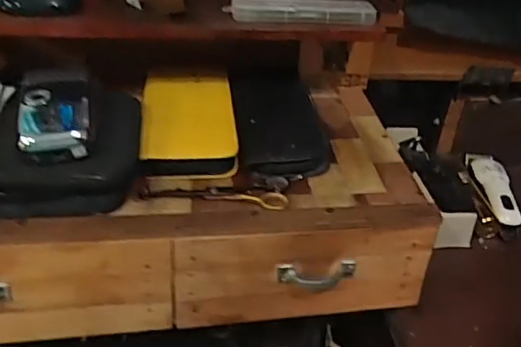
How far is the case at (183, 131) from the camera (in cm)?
57.8
